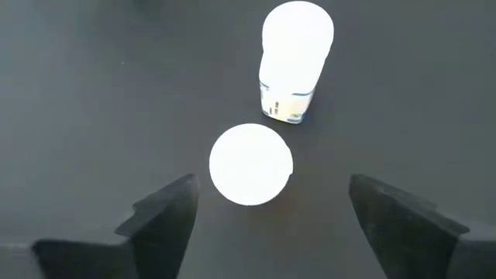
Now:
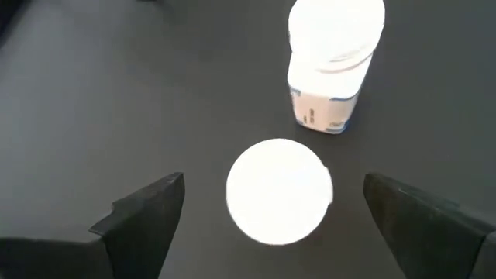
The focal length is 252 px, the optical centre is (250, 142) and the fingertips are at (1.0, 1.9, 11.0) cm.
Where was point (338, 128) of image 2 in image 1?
[297, 118]
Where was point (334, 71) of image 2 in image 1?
[297, 70]
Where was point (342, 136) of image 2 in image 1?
[302, 126]
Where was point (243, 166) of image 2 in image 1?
[225, 147]
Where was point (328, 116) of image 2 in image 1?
[289, 108]
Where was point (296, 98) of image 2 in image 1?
[265, 92]
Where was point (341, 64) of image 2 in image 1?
[302, 65]
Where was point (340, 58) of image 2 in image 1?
[302, 61]
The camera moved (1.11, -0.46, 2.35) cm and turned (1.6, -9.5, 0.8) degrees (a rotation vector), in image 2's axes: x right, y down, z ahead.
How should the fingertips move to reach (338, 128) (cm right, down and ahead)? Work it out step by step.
Match in image 1: (297, 118)
Lens distortion: small
With the camera's turn undone = (297, 118) rotated by (-1.6, 9.5, -0.8) degrees = (342, 123)
Shift in y = 123 - 128 = -5 px, too small to triangulate
Depth by eye ≈ 16.2 cm
Right of the camera = (x - centre x) · depth / focal length = (338 - 250) · 16.2 / 252 = 5.7 cm
Down from the camera = (y - centre y) · depth / focal length = (128 - 142) · 16.2 / 252 = -0.9 cm
Offset = (right, down, depth) - fingertips = (5.7, -0.9, 16.2) - (1.0, 1.9, 11.0) = (4.7, -2.8, 5.2) cm
Between the fingers? no
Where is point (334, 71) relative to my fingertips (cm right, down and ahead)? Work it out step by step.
Match in image 1: (297, 70)
Lens distortion: small
With the camera's turn undone = (297, 70) rotated by (-1.6, 9.5, -0.8) degrees = (340, 73)
Shift in x = 340 - 334 = 6 px, too small to triangulate
Depth by eye ≈ 11.0 cm
Right of the camera = (x - centre x) · depth / focal length = (334 - 250) · 11.0 / 252 = 3.7 cm
Down from the camera = (y - centre y) · depth / focal length = (71 - 142) · 11.0 / 252 = -3.1 cm
Offset = (right, down, depth) - fingertips = (3.7, -3.1, 11.0) - (1.0, 1.9, 11.0) = (2.7, -5.0, 0.0) cm
Between the fingers? no
